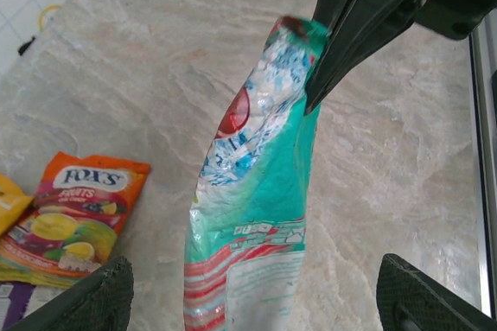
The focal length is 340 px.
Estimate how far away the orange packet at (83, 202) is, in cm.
37.6
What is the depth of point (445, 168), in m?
0.40
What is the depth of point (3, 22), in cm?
56.3
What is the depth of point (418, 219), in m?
0.37
